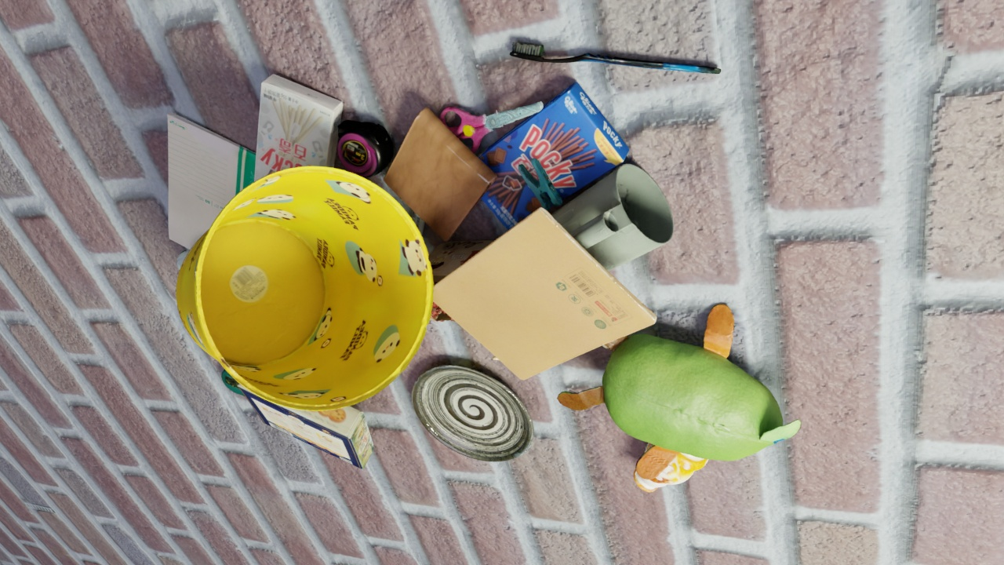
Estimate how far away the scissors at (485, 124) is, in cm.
70.3
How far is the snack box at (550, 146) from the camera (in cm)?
71.4
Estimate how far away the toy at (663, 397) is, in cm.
78.6
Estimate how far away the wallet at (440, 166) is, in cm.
74.9
